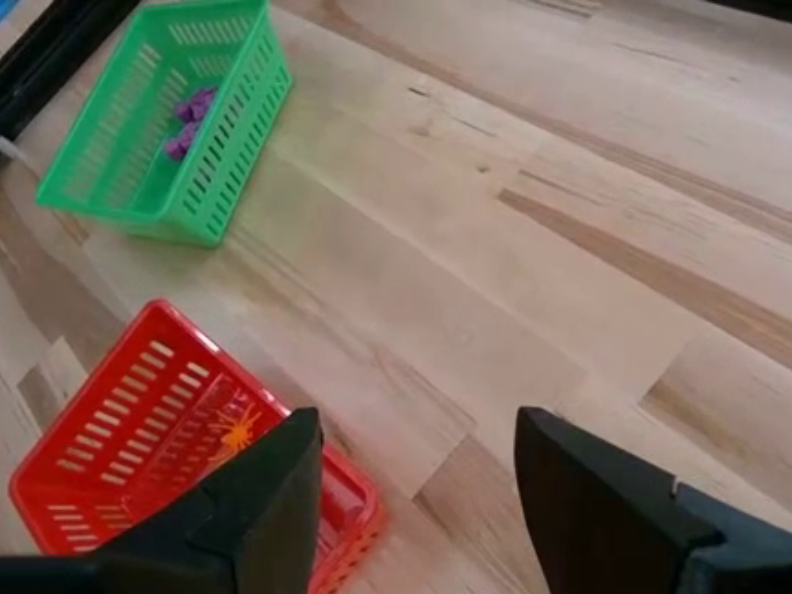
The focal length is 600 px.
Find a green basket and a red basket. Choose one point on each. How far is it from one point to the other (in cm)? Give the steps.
Green basket: pixel (162, 114), depth ≈ 39.7 cm
Red basket: pixel (167, 459), depth ≈ 30.6 cm
Difference in the image plane ≈ 21.4 cm
Depth difference = 39.7 - 30.6 = 9.1 cm
Total distance = √(difference in the image plane² + depth difference²) = √(21.4² + 9.1²) = 23.3 cm
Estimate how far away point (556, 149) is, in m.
0.291
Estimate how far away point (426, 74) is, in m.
0.344
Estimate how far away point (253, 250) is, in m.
0.345
